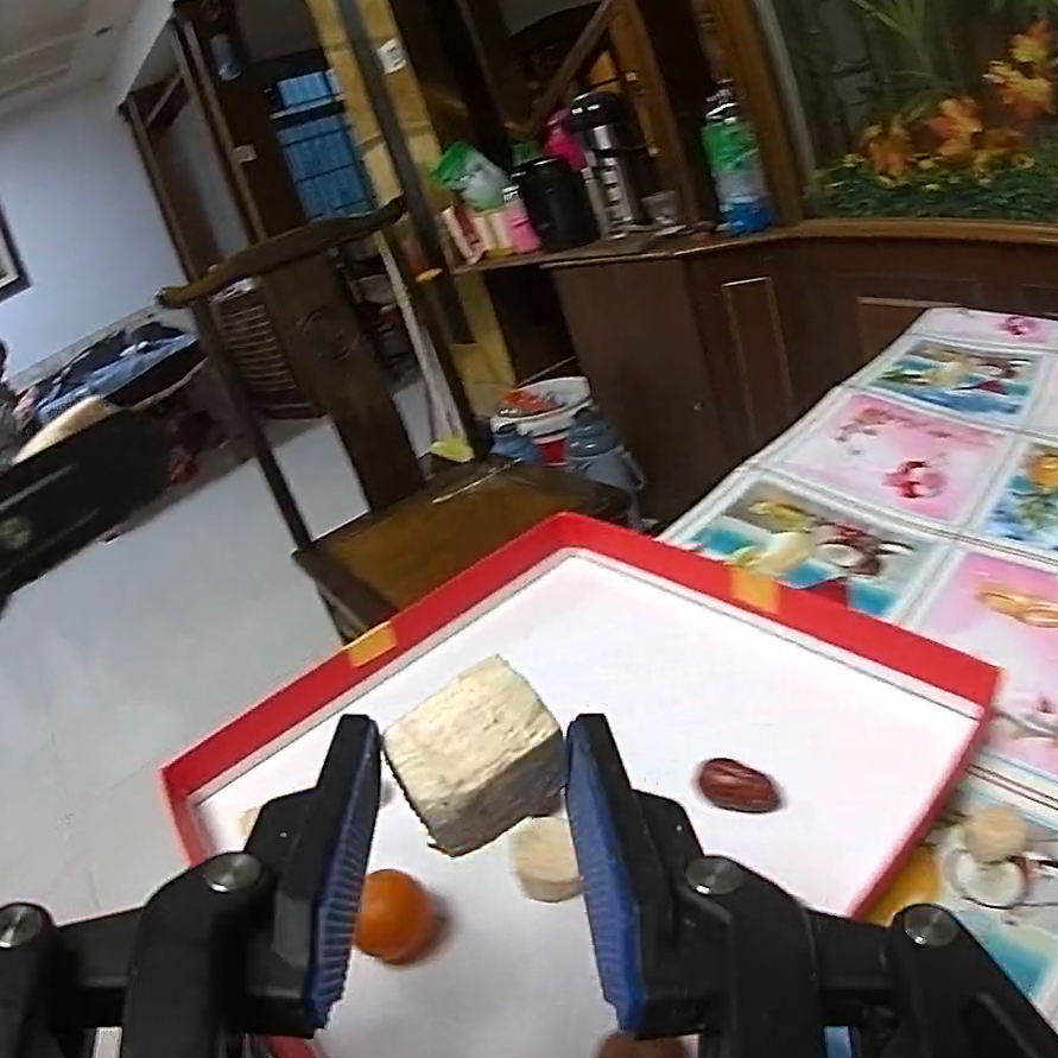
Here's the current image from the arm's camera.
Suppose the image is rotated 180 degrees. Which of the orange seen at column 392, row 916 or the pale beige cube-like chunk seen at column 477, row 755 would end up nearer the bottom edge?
The pale beige cube-like chunk
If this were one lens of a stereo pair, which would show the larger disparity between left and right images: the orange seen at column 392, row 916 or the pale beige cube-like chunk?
The pale beige cube-like chunk
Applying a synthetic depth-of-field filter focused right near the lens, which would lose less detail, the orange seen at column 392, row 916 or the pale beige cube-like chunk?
The pale beige cube-like chunk
